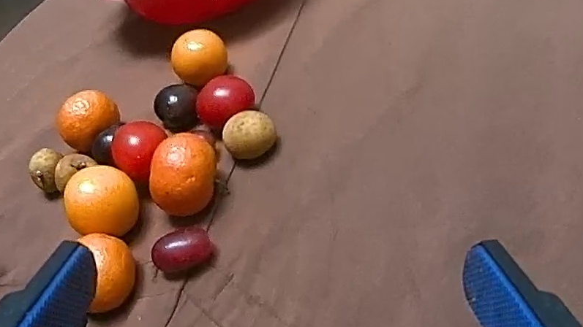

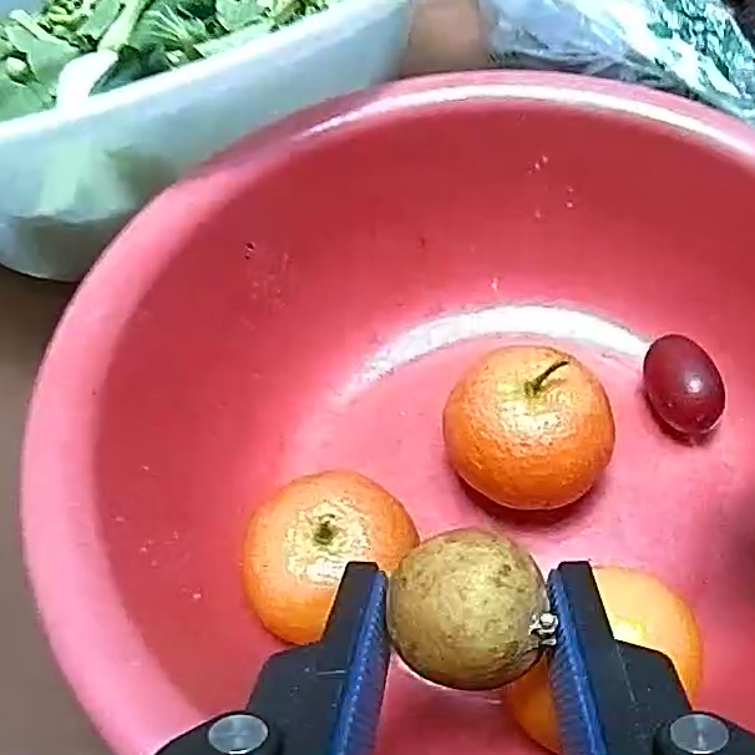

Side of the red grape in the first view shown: left.
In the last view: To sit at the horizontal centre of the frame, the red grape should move left.
